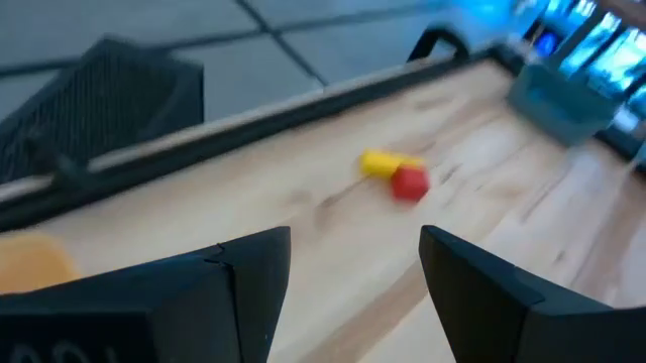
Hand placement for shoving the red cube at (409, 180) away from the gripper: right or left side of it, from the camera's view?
left

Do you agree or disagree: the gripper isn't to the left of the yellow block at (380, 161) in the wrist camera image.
disagree

